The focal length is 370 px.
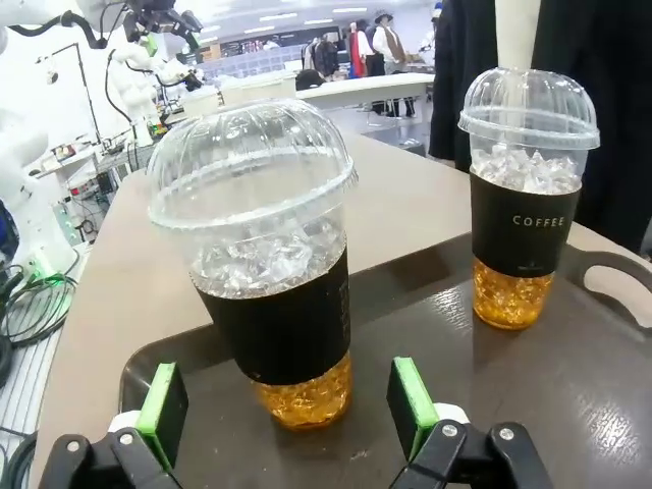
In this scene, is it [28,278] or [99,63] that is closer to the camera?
[28,278]

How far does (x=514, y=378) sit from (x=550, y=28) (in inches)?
17.25

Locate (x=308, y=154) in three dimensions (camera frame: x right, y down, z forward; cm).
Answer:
(-0.7, -3.6, 13.0)

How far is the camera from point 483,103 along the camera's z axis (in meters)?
0.185

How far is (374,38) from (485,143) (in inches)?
214.45

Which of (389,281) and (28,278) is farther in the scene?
(28,278)

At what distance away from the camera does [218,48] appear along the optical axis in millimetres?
5114

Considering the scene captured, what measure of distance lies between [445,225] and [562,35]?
30.8 cm

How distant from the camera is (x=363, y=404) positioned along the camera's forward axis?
22.0 cm

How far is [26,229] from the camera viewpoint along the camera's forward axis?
0.668 meters

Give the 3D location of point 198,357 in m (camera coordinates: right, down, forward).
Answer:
(-0.099, 0.079, 0.265)

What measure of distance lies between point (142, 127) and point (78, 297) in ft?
7.330

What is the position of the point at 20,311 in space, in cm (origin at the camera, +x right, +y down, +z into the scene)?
(-72.3, 13.4, 64.9)

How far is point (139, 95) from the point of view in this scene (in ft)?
7.020

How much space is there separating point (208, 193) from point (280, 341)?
0.070 meters

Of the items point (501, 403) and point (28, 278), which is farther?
point (28, 278)

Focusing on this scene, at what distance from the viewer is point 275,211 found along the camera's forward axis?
123mm

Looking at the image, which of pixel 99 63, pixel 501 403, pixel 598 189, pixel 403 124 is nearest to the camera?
pixel 501 403

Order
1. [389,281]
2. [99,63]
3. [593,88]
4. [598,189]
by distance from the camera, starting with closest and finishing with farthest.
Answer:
[389,281], [593,88], [598,189], [99,63]

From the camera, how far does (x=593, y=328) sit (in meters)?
0.232

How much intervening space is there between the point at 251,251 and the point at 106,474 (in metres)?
0.089

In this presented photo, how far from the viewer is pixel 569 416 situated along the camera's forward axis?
0.178m

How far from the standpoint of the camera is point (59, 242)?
2.457 ft
